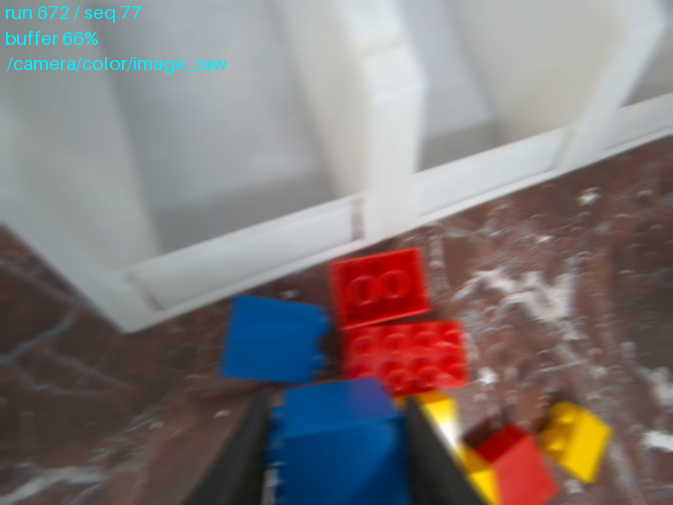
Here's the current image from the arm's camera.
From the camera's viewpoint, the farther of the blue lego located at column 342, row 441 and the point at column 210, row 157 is the point at column 210, row 157.
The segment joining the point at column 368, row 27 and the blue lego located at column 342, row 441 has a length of 12.3 cm.
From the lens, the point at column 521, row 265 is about 18.5 cm away.
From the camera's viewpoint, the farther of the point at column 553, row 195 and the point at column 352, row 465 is the point at column 553, row 195.
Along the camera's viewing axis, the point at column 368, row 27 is 9.6 cm out.
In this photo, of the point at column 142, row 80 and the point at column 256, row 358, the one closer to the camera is the point at column 256, row 358.
